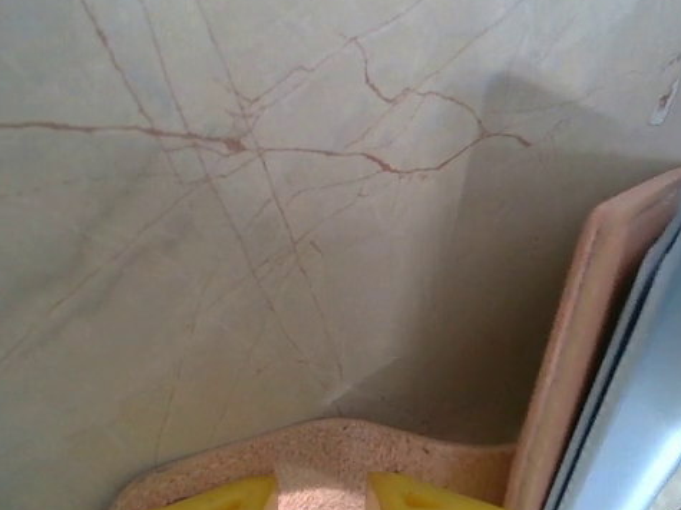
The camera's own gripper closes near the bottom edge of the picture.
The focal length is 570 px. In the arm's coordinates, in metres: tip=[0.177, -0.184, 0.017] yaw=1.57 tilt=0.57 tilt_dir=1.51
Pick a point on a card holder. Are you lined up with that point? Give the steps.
Card holder: pixel (579, 360)
Going straight down, the gripper lands at: (306, 488)
Offset right in the image ≈ 0.041 m
Offset up in the image ≈ 0.021 m
Image right, in the arm's axes = (cos(yaw), sin(yaw)) = (cos(1.57), sin(1.57)) = (0.001, 1.000)
Image up, in the arm's axes = (-sin(yaw), cos(yaw)) = (-1.000, 0.001)
Move = offset right × image right + offset up × image up = 0.041 × (0.001, 1.000) + 0.021 × (-1.000, 0.001) = (-0.021, 0.041) m
New position = tip + move = (0.177, -0.184) + (-0.021, 0.041) = (0.156, -0.143) m
Length of the move = √((-0.021)² + 0.041²) = 0.046 m
Lined up (within 0.02 m)? 0.046 ≥ 0.02, so no
